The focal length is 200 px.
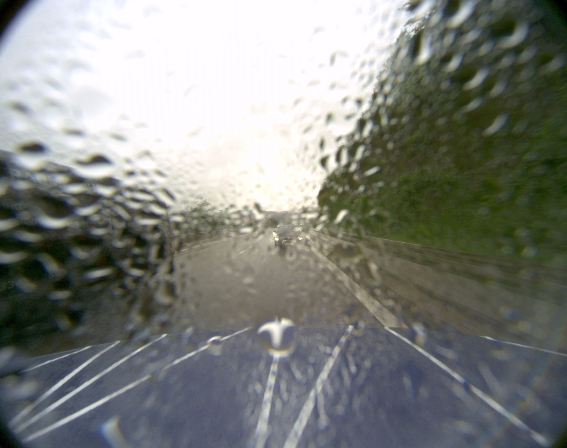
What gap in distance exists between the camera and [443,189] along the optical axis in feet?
30.8

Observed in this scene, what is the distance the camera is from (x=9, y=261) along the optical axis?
7.90 feet

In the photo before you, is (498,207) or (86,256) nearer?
(86,256)

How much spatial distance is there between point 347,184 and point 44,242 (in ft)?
101

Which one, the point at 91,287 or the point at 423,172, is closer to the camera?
the point at 91,287

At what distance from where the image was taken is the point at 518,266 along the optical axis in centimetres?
406

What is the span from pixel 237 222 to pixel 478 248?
1964 inches

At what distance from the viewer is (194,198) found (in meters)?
37.9

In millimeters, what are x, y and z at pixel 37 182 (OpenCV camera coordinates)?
(-3444, -612, 2776)

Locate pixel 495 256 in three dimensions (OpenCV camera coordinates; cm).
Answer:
(492, 72, 464)

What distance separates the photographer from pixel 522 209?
5.61m

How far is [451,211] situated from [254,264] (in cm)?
780

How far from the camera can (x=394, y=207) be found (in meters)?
10.3

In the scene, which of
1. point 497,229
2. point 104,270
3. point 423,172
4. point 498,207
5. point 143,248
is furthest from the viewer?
point 423,172

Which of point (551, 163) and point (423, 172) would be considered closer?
point (551, 163)

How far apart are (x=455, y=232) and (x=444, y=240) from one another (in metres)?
0.42

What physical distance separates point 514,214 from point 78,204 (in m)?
10.3

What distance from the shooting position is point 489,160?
338 inches

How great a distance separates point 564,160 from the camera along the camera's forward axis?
509 centimetres

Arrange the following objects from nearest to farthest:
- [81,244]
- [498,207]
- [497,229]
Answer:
1. [81,244]
2. [497,229]
3. [498,207]

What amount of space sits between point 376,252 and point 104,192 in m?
7.46

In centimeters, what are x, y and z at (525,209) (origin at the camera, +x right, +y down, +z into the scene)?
(675, -46, 557)

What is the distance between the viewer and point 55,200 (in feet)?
9.73
